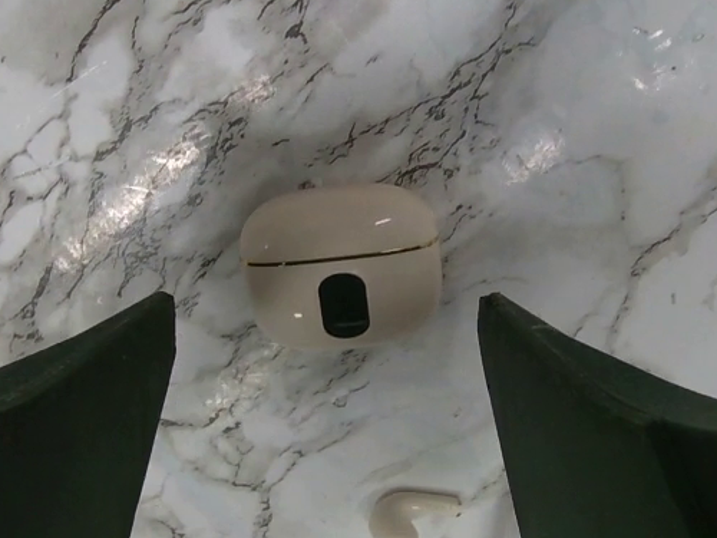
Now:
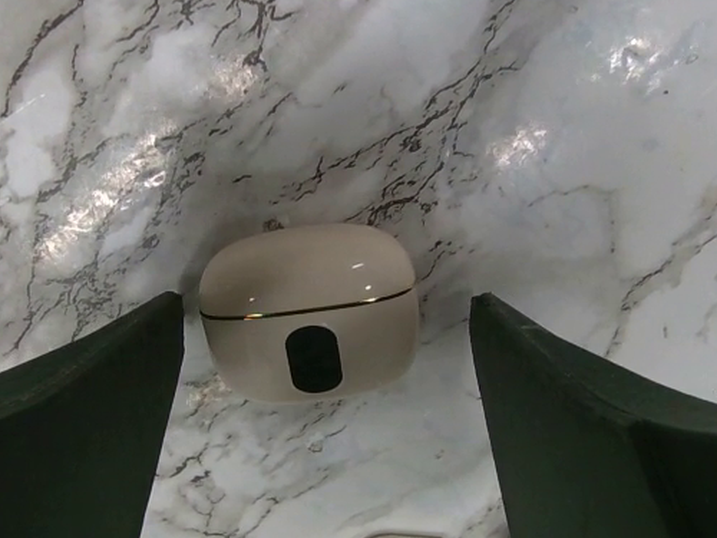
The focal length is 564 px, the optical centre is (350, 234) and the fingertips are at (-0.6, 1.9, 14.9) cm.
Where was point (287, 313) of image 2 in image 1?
[320, 260]
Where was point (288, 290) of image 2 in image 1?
[322, 240]
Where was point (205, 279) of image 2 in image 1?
[245, 232]
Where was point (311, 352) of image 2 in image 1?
[342, 297]
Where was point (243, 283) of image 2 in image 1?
[279, 234]
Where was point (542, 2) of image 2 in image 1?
out of view
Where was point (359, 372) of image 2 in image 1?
[385, 319]
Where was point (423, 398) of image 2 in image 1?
[442, 355]
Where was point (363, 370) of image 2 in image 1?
[389, 318]
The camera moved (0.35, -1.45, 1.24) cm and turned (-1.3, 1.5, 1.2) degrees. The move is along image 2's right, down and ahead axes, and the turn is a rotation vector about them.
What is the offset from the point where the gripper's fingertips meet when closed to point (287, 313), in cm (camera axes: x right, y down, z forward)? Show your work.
In image 1: (320, 260)
Lens distortion: small
Corrected for the turn = (320, 260) rotated by (1.3, -1.5, -1.2) degrees = (306, 248)
Parallax in y = 248 - 313 = -65 px
Pixels from centre = 248 - 234 = 14 px
Depth = (focal length · move down - pixels from centre · move ahead) / parallax = (564 · (-1.45) - 14 · 1.24) / (-65) = (-817.8 - 17.36) / (-65) = -835.16 / (-65) = 12.8 cm
Right of the camera = (x - centre x) · depth / focal length = (287 - 350) · 12.8 / 564 = -1.4 cm
Down from the camera = (y - centre y) · depth / focal length = (313 - 234) · 12.8 / 564 = 1.8 cm
From the fingertips = (right, down, depth) - fingertips = (-1.4, 1.8, 12.8) - (-0.6, 1.9, 14.9) = (-0.8, -0.1, -2.1) cm
Would the fingertips close on that exact spot? maybe
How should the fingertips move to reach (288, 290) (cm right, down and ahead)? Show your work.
In image 1: (322, 240)
Lens distortion: small
Corrected for the turn = (322, 240) rotated by (1.3, -1.5, -1.2) degrees = (307, 228)
Parallax in y = 228 - 290 = -62 px
Pixels from centre = 228 - 234 = -6 px
Depth = (focal length · move down - pixels from centre · move ahead) / parallax = (564 · (-1.45) - (-6) · 1.24) / (-62) = (-817.8 - (-7.44)) / (-62) = -810.36 / (-62) = 13.1 cm
Right of the camera = (x - centre x) · depth / focal length = (288 - 350) · 13.1 / 564 = -1.4 cm
Down from the camera = (y - centre y) · depth / focal length = (290 - 234) · 13.1 / 564 = 1.3 cm
From the fingertips = (right, down, depth) - fingertips = (-1.4, 1.3, 13.1) - (-0.6, 1.9, 14.9) = (-0.8, -0.6, -1.8) cm
Would the fingertips close on that exact spot? maybe
